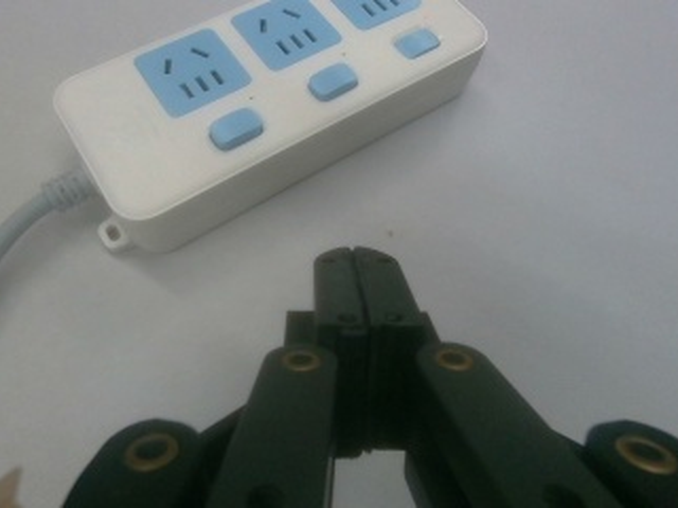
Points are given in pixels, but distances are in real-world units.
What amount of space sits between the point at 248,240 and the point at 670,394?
16.6 cm

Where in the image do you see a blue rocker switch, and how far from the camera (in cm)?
(238, 128), 15.8 cm

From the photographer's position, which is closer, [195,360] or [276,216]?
[195,360]

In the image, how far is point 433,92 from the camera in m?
0.20

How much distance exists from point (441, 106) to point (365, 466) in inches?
6.17

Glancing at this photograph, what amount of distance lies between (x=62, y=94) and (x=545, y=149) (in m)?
0.20

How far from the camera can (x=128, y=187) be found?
0.488ft

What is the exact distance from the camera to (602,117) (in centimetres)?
22.4

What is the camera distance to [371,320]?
8.3 centimetres

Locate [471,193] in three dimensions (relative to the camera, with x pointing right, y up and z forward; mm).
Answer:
(55, 26, 198)

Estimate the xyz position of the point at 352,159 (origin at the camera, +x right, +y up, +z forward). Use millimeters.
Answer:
(5, 40, 198)

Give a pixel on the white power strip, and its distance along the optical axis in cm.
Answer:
(272, 111), 16.7 cm

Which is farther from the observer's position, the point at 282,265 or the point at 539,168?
the point at 539,168

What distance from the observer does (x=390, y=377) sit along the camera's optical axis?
0.08m

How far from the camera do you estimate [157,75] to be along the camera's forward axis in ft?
0.55

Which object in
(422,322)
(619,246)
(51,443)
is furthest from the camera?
(619,246)

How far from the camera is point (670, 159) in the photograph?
218 mm

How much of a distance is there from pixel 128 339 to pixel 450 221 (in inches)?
5.20

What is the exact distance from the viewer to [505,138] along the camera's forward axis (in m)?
0.21
